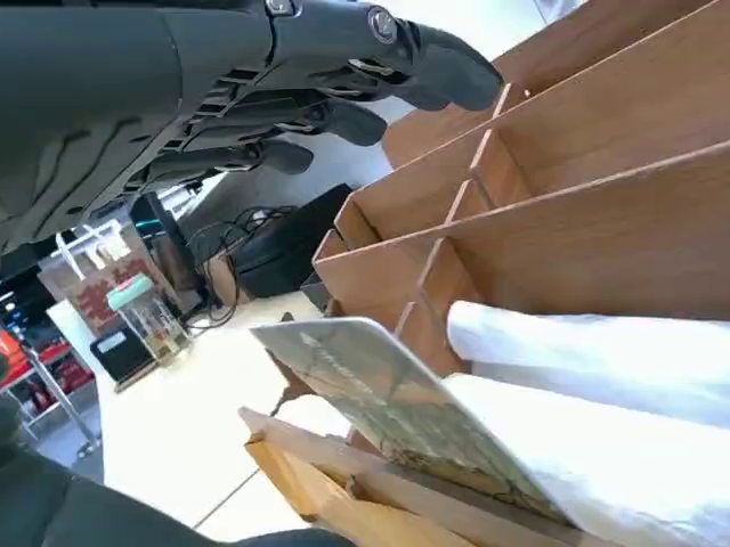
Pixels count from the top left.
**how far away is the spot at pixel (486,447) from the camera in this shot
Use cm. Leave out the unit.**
7.6

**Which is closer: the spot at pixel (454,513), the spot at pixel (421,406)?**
spot at pixel (421,406)

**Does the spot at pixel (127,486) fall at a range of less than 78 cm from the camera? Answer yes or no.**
yes

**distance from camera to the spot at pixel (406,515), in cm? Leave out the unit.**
12.3

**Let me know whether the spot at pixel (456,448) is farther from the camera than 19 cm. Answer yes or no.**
no

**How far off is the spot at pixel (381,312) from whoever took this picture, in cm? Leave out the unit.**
22.4

